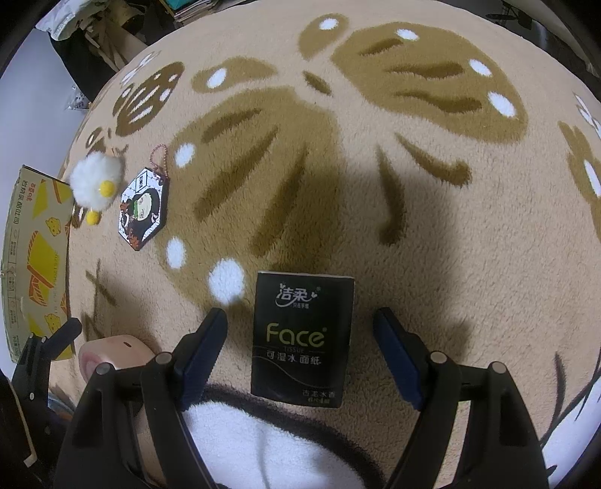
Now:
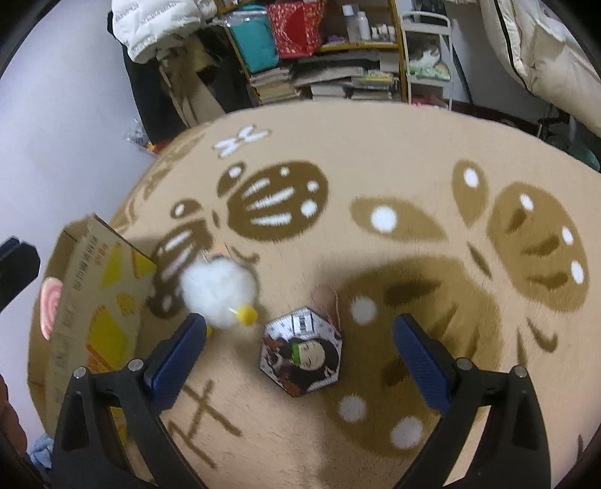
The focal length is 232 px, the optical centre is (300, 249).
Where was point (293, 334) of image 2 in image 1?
[135, 192]
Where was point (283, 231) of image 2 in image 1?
[145, 119]
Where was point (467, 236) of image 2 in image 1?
[304, 66]
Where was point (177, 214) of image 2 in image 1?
[89, 143]
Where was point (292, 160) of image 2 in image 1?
[165, 66]
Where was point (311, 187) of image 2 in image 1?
[171, 79]
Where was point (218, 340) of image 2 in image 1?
[102, 223]
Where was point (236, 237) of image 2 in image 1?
[118, 139]
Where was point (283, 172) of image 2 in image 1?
[156, 77]
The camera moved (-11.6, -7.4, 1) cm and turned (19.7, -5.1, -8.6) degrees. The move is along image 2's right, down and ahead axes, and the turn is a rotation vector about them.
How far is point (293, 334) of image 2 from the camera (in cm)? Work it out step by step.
Match in image 1: (135, 192)
Lens distortion: too large to triangulate
Depth by eye: about 16.9 cm
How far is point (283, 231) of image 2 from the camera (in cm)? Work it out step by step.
Match in image 1: (145, 119)
Lens distortion: too large to triangulate
Depth by eye: about 22.4 cm
